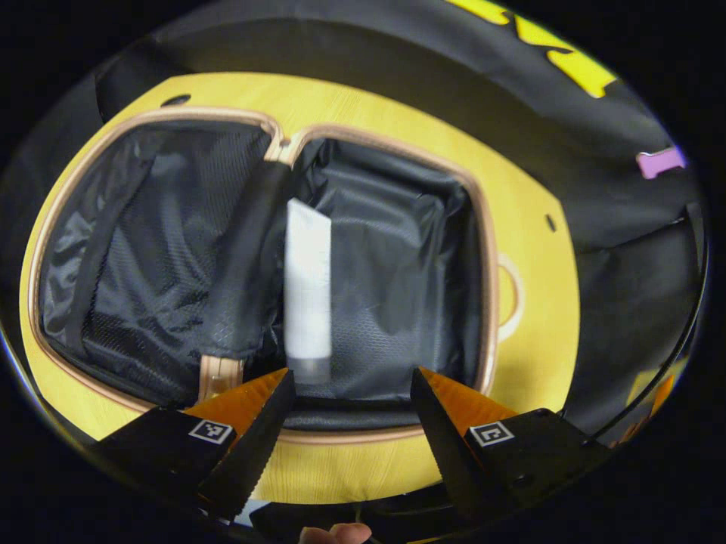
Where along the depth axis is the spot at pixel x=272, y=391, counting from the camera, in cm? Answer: ~10.8 cm.
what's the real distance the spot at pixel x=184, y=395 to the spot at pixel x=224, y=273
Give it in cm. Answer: ~12.7 cm.
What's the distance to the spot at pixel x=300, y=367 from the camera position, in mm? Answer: ~179 mm.
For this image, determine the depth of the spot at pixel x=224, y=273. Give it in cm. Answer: ~14.1 cm.
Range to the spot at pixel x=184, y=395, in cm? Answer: ~13.1 cm.
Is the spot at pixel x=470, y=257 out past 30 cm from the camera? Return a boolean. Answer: False
